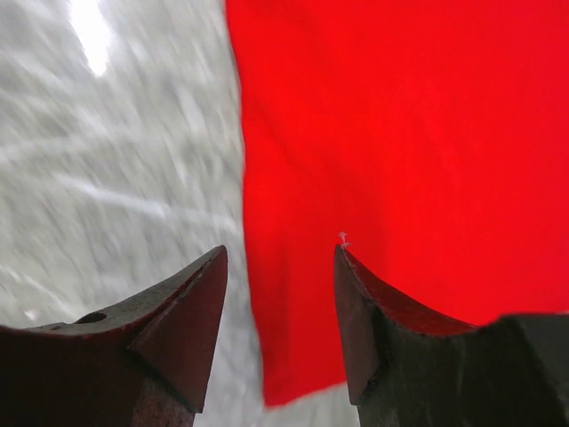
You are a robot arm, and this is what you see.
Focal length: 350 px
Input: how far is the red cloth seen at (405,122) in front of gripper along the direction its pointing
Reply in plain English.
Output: 104 millimeters or so.
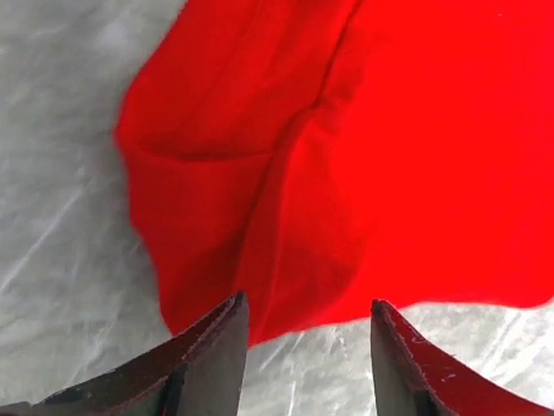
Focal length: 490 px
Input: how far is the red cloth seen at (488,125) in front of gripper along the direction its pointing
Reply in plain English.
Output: 84 millimeters or so.
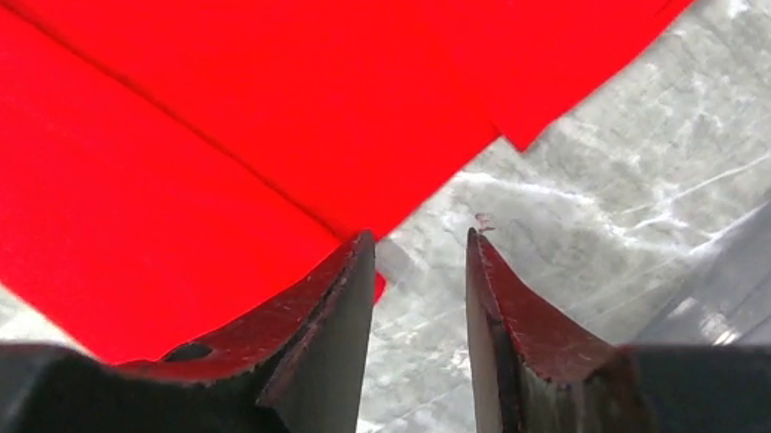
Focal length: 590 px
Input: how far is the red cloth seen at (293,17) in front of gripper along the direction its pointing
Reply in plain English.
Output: 84 millimeters or so.
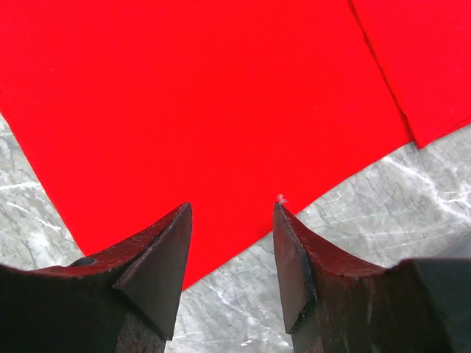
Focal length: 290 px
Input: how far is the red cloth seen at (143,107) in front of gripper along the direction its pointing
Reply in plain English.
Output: 105 millimeters or so.
